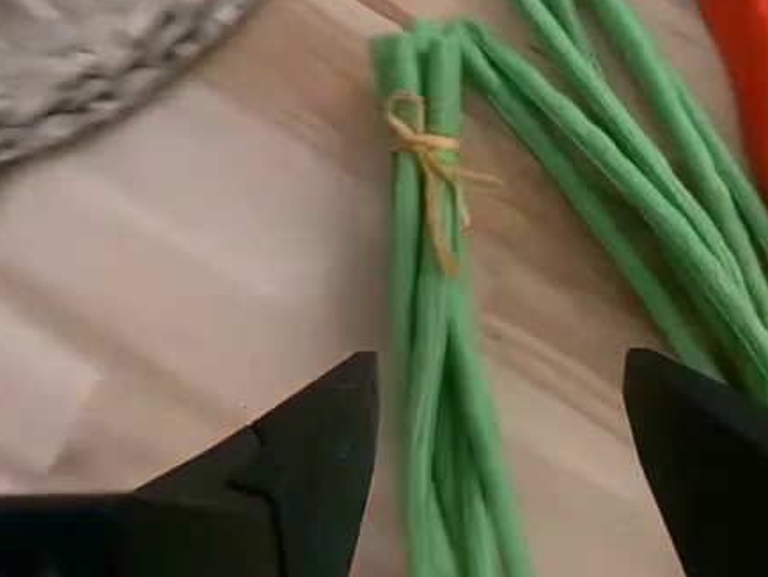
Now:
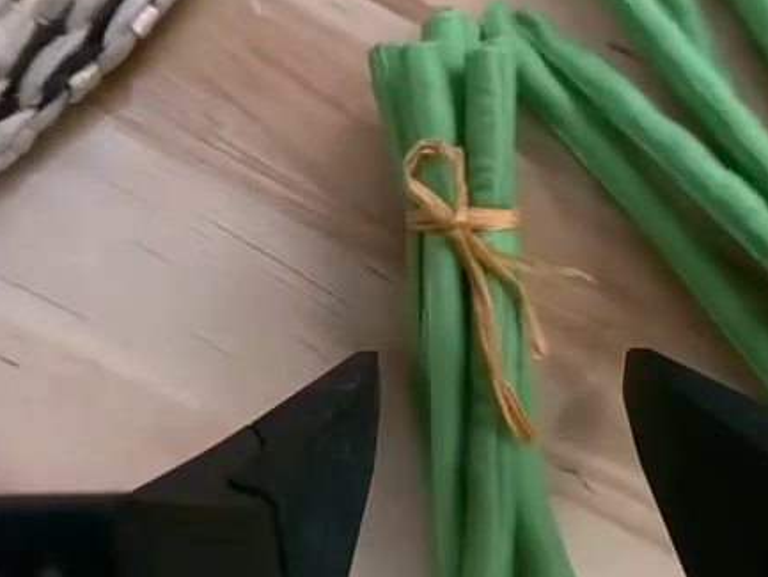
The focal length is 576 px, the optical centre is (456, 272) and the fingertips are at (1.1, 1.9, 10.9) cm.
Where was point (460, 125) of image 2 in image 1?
[423, 84]
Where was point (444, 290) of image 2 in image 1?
[407, 186]
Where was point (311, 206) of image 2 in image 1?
[325, 141]
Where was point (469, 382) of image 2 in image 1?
[420, 248]
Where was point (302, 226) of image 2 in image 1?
[319, 155]
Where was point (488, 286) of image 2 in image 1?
[436, 183]
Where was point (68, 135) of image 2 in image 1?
[172, 88]
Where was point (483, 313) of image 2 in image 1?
[431, 200]
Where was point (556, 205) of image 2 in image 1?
[490, 150]
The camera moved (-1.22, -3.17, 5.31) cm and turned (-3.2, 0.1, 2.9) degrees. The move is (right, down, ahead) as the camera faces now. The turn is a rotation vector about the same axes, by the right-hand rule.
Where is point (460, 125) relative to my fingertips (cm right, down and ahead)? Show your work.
Match in image 1: (423, 84)
Lens distortion: small
Corrected for the turn = (423, 84) rotated by (3.2, -0.1, -2.9) degrees = (411, 50)
Shift in y = 50 − 125 = -75 px
Pixels from centre = 50 − 272 = -222 px
Depth = (focal length × move down − pixels from centre × move ahead) / shift = (576 × (-3.17) − (-222) × 5.31) / (-75) = (-1825.92 − (-1178.82)) / (-75) = -647.1 / (-75) = 8.6 cm
Right of the camera = (x − centre x) × depth / focal length = (460 − 456) × 8.6 / 576 = 0.1 cm
Down from the camera = (y − centre y) × depth / focal length = (125 − 272) × 8.6 / 576 = -2.2 cm
From the fingertips = (right, down, depth) − fingertips = (0.1, -2.2, 8.6) − (1.1, 1.9, 10.9) = (-1.0, -4.1, -2.3) cm
Is that point where the fingertips would close? no
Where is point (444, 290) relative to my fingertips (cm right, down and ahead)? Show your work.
Match in image 1: (407, 186)
Lens distortion: small
Corrected for the turn = (407, 186) rotated by (3.2, -0.1, -2.9) degrees = (400, 155)
Shift in y = 155 − 290 = -135 px
Pixels from centre = 155 − 272 = -117 px
Depth = (focal length × move down − pixels from centre × move ahead) / shift = (576 × (-3.17) − (-117) × 5.31) / (-135) = (-1825.92 − (-621.27)) / (-135) = -1204.65 / (-135) = 8.9 cm
Right of the camera = (x − centre x) × depth / focal length = (444 − 456) × 8.9 / 576 = -0.2 cm
Down from the camera = (y − centre y) × depth / focal length = (290 − 272) × 8.9 / 576 = 0.3 cm
From the fingertips = (right, down, depth) − fingertips = (-0.2, 0.3, 8.9) − (1.1, 1.9, 10.9) = (-1.3, -1.6, -2.0) cm
Is that point where the fingertips would close? no
